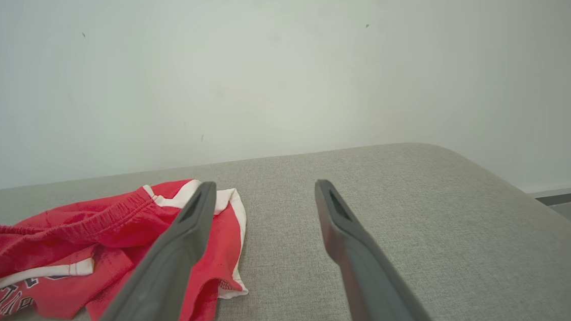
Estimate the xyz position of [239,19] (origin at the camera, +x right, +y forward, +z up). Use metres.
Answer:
(-0.090, 0.505, 0.278)

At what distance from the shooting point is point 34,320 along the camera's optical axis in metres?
0.175

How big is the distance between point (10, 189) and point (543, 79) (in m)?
1.152

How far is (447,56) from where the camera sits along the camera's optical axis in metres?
0.562

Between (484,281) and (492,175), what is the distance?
0.730ft

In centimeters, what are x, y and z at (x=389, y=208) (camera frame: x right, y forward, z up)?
(11.9, 28.6, -5.5)

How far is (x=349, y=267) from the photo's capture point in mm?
73

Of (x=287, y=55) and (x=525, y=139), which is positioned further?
(x=525, y=139)

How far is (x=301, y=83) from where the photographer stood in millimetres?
559

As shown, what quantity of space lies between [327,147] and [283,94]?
0.165 metres

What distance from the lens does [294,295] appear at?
0.192 metres

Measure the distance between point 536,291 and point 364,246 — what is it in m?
0.219

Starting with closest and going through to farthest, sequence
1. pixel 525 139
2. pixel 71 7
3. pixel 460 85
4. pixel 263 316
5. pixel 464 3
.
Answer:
pixel 263 316 → pixel 71 7 → pixel 464 3 → pixel 460 85 → pixel 525 139

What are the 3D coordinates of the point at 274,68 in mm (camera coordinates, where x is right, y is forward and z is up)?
(-23, 543, 196)

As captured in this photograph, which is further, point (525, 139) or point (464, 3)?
point (525, 139)

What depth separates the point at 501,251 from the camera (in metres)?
0.223

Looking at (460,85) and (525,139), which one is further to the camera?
(525,139)

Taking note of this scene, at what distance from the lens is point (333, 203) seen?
3.76 inches

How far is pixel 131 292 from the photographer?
0.057 meters

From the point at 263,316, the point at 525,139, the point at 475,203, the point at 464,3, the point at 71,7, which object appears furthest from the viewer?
the point at 525,139

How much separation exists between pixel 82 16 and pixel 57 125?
0.249 metres

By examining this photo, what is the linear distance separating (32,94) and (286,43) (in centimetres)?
56.8

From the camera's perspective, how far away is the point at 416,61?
561mm
